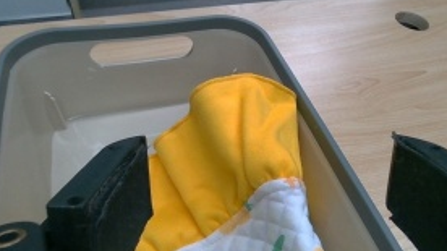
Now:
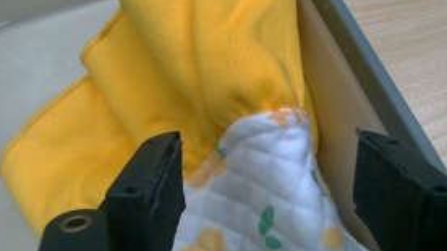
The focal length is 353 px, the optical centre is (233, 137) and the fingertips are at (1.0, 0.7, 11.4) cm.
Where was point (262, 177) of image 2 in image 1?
[277, 218]
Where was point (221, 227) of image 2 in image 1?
out of view
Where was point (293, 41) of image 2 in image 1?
[296, 144]
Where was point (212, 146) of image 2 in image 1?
[242, 203]
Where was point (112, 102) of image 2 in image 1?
[171, 173]
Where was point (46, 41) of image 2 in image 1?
[110, 132]
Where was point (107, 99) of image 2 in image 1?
[168, 171]
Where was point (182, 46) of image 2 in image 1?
[234, 138]
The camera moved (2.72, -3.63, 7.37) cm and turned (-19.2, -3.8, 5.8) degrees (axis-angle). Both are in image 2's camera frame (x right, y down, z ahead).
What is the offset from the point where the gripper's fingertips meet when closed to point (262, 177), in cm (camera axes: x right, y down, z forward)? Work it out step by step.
Match in image 1: (277, 218)
Lens distortion: small
Corrected for the turn = (277, 218) rotated by (19.2, 3.8, -5.8) degrees = (302, 93)
Disparity in y = 93 - 177 = -84 px
Pixels from centre = 93 - 137 = -44 px
Depth = (focal length × move down - pixels from centre × move ahead) / disparity = (353 × (-3.63) - (-44) × 7.37) / (-84) = (-1281.39 - (-324.28)) / (-84) = -957.11 / (-84) = 11.4 cm
Right of the camera = (x - centre x) × depth / focal length = (262 - 233) × 11.4 / 353 = 0.9 cm
Down from the camera = (y - centre y) × depth / focal length = (177 - 137) × 11.4 / 353 = 1.3 cm
Offset = (right, down, depth) - fingertips = (0.9, 1.3, 11.4) - (1.0, 0.7, 11.4) = (-0.1, 0.6, 0.0) cm
Between the fingers? yes
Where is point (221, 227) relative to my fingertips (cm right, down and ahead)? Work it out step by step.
Match in image 1: out of view, so can't triangulate
Estimated depth ≈ 13.4 cm
Right of the camera = (x - centre x) × depth / focal length = (221 - 233) × 13.4 / 353 = -0.5 cm
Down from the camera = (y - centre y) × depth / focal length = (227 - 137) × 13.4 / 353 = 3.4 cm
Offset = (right, down, depth) - fingertips = (-0.5, 3.4, 13.4) - (1.0, 0.7, 11.4) = (-1.5, 2.7, 2.0) cm
Between the fingers? no
